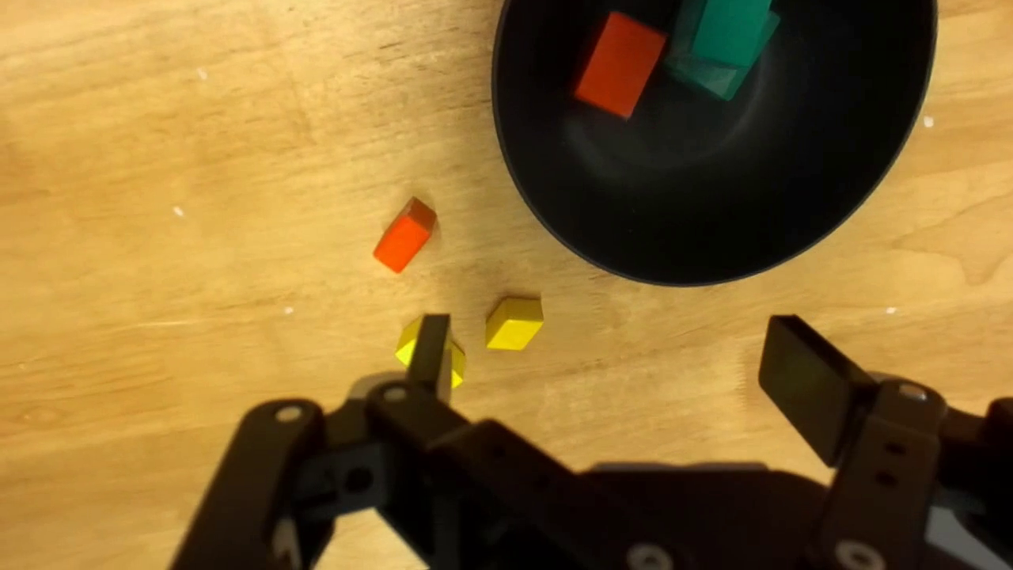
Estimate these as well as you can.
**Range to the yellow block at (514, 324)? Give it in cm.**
30.7 cm from the camera.

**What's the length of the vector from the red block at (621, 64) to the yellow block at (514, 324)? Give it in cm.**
It's about 13.7 cm.

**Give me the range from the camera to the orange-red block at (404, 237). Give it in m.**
The orange-red block at (404, 237) sits about 0.281 m away.

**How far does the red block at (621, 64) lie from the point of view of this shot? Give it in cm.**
Maybe 24.5 cm.

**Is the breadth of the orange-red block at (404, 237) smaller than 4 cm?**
Yes

